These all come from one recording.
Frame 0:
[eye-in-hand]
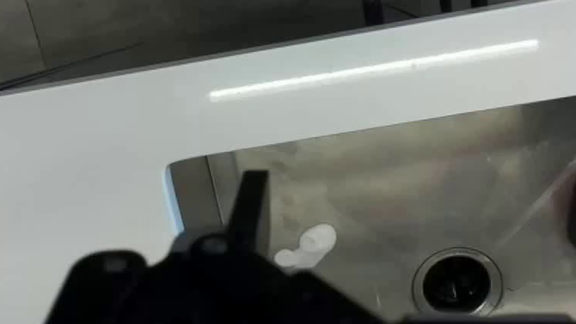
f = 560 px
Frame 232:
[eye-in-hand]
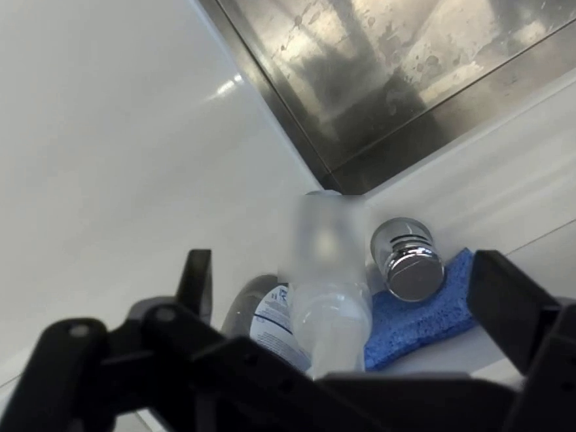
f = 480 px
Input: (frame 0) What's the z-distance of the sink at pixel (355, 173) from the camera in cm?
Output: 68.9 cm
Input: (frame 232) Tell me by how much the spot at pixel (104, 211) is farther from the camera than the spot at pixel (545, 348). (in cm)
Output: 27.5 cm
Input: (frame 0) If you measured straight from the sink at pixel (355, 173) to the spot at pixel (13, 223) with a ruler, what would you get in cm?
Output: 37.3 cm
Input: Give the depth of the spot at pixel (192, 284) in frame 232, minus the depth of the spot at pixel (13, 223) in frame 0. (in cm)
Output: -42.2 cm
